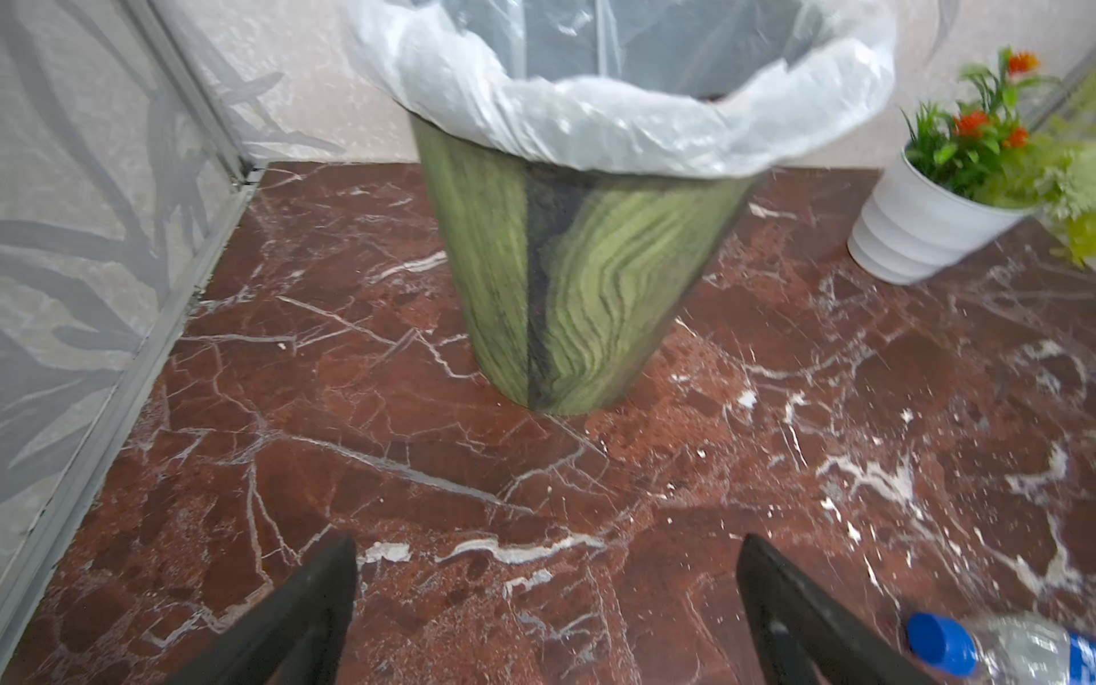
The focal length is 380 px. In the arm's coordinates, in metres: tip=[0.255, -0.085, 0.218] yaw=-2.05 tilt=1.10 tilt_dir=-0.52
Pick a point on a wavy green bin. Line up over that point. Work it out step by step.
Wavy green bin: at (580, 253)
Where the gripper would land: (519, 614)
Offset right in the picture ≈ 0.019 m
Offset up in the picture ≈ 0.124 m
Picture right, in the arm's axes = (cos(yaw), sin(yaw)) = (cos(-2.05), sin(-2.05)) = (-0.461, -0.887)
Picture up, in the arm's axes = (-sin(yaw), cos(yaw)) = (0.887, -0.461)
Move = offset right * picture right + offset up * picture up = 0.019 * (-0.461, -0.887) + 0.124 * (0.887, -0.461) = (0.101, -0.074) m
Goal = tip + move = (0.255, -0.085) + (0.101, -0.074) = (0.356, -0.159) m
Distance to move = sqrt(0.101^2 + (-0.074)^2) = 0.125 m
Lined up already (within 0.02 m)? 0.125 >= 0.02, so no
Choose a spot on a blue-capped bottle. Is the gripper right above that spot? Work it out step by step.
Blue-capped bottle: at (945, 640)
Where the gripper would land: (519, 614)
Offset right in the picture ≈ 0.275 m
Offset up in the picture ≈ -0.016 m
Picture right, in the arm's axes = (cos(yaw), sin(yaw)) = (cos(-2.05), sin(-2.05)) = (-0.461, -0.887)
Picture up, in the arm's axes = (-sin(yaw), cos(yaw)) = (0.887, -0.461)
Move = offset right * picture right + offset up * picture up = 0.275 * (-0.461, -0.887) + (-0.016) * (0.887, -0.461) = (-0.141, -0.237) m
Goal = tip + move = (0.255, -0.085) + (-0.141, -0.237) = (0.114, -0.322) m
Distance to move = sqrt((-0.141)^2 + (-0.237)^2) = 0.276 m
Lined up (within 0.02 m)? 0.276 >= 0.02, so no
